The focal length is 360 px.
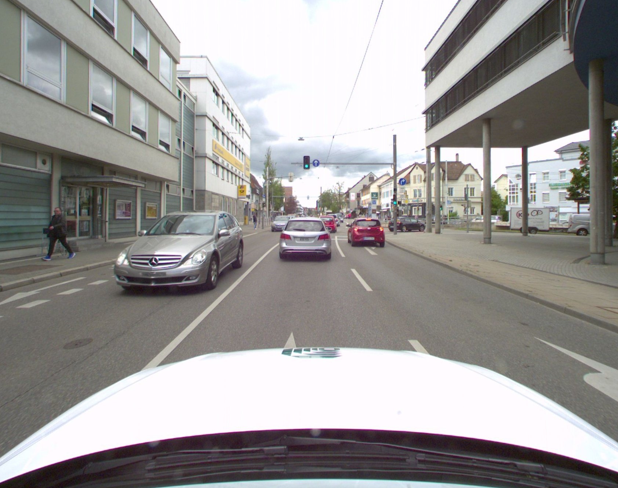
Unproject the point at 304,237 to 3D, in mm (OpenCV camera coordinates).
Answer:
(-159, -227, 11553)

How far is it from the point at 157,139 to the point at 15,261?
1162 centimetres

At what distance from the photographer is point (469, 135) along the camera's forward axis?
931 inches

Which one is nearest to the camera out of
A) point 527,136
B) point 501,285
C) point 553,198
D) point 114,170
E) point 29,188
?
point 501,285

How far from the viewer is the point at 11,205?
11416mm

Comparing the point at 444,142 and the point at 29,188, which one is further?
the point at 444,142

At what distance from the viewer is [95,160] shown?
14493mm

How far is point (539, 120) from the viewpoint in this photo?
65.4 ft

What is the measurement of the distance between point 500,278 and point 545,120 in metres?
16.1

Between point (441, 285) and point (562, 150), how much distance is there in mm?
60936

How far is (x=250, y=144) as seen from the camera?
53.6 meters

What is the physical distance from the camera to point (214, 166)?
33.3m

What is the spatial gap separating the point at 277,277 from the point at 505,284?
16.7 ft

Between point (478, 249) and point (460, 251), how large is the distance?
1.66 meters

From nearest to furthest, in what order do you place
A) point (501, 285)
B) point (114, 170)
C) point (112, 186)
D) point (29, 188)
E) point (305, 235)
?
point (501, 285)
point (305, 235)
point (29, 188)
point (112, 186)
point (114, 170)

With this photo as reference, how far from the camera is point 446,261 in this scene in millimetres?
11532

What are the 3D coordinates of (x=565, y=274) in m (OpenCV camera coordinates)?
(7.40, 0.83, 10.43)

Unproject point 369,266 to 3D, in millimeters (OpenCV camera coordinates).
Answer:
(1851, 639, 10936)

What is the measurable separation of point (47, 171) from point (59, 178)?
58cm

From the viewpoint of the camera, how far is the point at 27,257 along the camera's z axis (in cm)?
1204

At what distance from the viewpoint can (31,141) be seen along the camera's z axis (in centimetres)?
1085

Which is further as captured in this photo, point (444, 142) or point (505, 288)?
point (444, 142)

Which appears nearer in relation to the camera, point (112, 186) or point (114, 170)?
point (112, 186)
